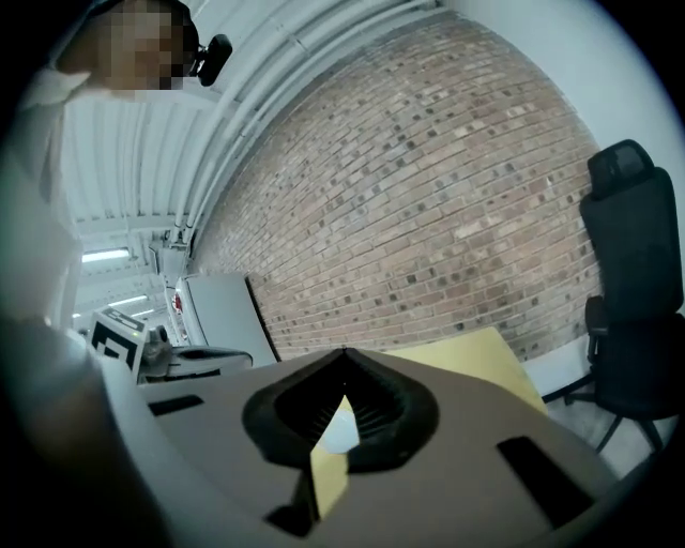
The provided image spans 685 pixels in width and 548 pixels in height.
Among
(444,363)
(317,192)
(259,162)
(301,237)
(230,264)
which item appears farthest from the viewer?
(230,264)

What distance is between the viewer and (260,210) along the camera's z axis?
119.9cm

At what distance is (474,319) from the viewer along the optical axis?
2.010 ft

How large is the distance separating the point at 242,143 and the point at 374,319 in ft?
6.06

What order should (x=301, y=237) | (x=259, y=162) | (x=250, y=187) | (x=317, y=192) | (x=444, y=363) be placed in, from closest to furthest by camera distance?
1. (x=444, y=363)
2. (x=317, y=192)
3. (x=301, y=237)
4. (x=259, y=162)
5. (x=250, y=187)

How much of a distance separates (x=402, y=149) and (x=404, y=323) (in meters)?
0.88

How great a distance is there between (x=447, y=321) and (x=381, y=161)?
33.74 inches

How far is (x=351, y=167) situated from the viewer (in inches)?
31.10

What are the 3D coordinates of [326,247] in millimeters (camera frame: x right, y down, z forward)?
(-107, -117, 941)

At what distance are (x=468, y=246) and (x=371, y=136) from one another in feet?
2.39

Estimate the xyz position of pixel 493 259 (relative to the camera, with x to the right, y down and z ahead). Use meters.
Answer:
(0.644, -0.034, 0.546)

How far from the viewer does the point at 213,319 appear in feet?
3.30

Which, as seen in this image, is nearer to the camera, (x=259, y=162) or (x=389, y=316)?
(x=389, y=316)

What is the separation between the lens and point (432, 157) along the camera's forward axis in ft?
1.96

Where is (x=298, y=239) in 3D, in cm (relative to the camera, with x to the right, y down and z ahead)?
(-31.3, -18.9, 104.0)

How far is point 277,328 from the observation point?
130.8 centimetres

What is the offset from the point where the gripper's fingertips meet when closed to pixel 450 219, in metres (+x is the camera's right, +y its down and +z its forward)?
(0.468, -0.262, 0.510)

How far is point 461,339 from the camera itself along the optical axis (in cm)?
47.4

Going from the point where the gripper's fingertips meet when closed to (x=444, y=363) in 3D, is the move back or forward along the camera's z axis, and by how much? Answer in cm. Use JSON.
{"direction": "forward", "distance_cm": 30.4}

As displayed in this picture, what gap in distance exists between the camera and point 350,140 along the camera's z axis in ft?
2.50

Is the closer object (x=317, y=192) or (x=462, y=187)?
(x=462, y=187)

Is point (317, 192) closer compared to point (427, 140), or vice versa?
point (427, 140)

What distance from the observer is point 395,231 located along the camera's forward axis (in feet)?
2.44

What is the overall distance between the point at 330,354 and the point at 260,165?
61.71 inches

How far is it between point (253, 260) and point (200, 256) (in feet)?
6.21

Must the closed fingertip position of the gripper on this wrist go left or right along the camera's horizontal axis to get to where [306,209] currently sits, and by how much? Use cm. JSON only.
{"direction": "left", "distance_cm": 23.6}

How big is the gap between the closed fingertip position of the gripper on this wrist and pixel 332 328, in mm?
974
